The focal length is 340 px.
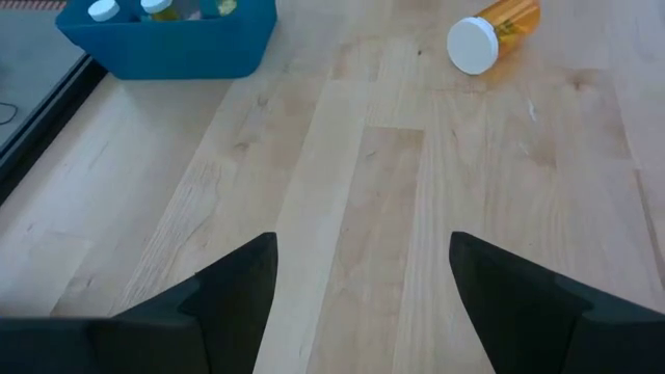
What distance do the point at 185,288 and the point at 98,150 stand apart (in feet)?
1.015

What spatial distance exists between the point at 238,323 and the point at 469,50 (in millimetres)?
277

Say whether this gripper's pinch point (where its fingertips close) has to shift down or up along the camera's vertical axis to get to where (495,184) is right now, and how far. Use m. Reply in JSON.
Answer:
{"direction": "up", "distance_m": 0.023}

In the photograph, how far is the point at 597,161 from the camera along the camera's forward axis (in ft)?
0.752

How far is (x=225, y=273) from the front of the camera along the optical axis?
0.076m

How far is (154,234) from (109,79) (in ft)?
0.711

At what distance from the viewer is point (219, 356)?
2.63 inches

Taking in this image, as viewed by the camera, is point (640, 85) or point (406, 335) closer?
point (406, 335)

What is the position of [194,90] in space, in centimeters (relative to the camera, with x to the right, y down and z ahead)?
(-13.8, -9.8, 33.0)

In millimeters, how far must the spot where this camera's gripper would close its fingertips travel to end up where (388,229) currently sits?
120

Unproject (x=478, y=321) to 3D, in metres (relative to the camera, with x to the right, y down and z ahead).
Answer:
(0.039, 0.036, 0.090)

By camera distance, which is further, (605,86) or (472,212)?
(605,86)

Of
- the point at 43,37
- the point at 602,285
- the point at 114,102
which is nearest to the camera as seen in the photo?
the point at 602,285

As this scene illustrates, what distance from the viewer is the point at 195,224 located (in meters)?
0.251

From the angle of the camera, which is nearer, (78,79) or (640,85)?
(640,85)

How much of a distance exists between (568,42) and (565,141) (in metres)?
0.112

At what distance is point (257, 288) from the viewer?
0.087 meters

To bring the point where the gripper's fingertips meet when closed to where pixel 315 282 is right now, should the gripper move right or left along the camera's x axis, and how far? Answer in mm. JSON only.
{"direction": "left", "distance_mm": 23}

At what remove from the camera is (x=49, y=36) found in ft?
6.804

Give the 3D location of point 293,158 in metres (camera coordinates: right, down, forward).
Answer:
(-0.033, -0.025, 0.270)

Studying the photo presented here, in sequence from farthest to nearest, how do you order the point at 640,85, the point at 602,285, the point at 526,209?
the point at 640,85, the point at 526,209, the point at 602,285

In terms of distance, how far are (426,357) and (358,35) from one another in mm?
291

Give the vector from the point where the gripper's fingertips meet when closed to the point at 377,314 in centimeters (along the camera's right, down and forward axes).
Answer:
(1.5, 5.5, 9.1)

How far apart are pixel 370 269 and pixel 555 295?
0.508 ft

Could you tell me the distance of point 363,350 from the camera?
192 mm

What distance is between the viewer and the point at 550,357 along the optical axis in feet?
0.212

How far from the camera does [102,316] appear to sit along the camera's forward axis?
0.225 metres
